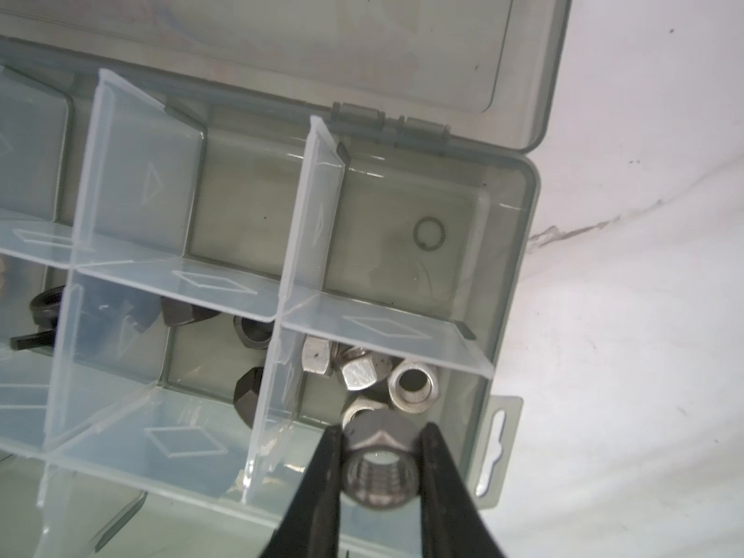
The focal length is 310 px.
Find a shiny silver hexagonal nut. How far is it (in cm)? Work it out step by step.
Pixel: (366, 370)
Edges: (342, 379), (391, 360)
Size in pixels = √((391 − 342)² + (379 − 360)²) = 53 px
Actual size ≈ 2.3 cm
Distance from the camera = focal length × actual size / size in pixels = 310 × 2.3 / 53 = 13.5 cm
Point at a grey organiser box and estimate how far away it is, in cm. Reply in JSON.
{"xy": [257, 175], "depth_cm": 15.6}
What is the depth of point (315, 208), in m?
0.11
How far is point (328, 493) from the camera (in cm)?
7.0
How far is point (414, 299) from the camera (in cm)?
15.5
